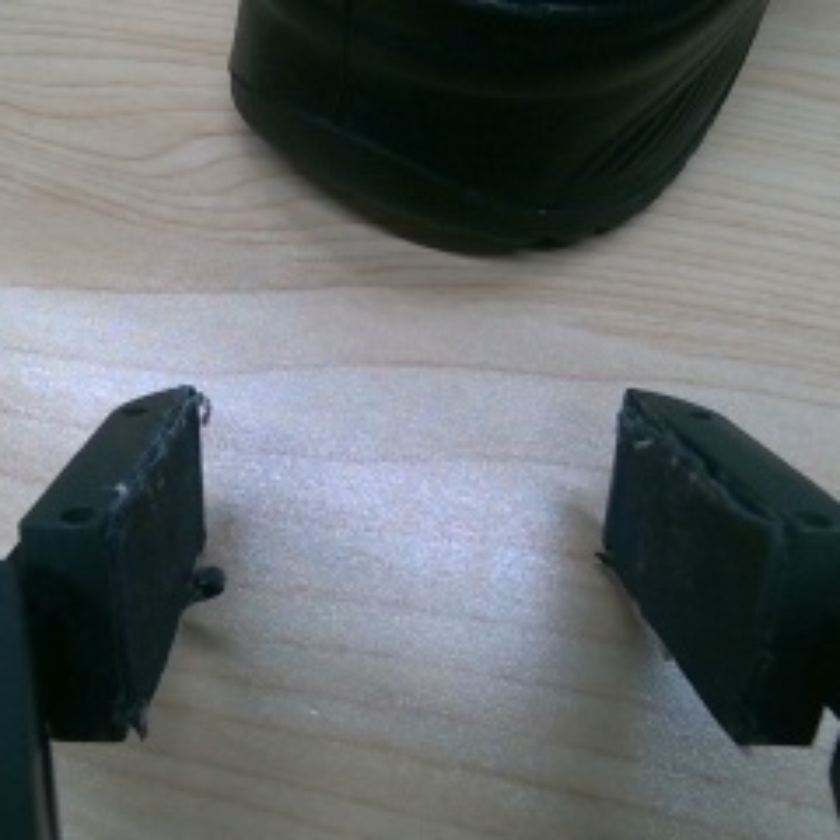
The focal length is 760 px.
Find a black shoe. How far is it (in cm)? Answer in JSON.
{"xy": [498, 117], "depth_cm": 11.3}
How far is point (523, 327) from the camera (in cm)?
12.6
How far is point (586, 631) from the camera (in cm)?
10.2
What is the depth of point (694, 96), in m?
0.130
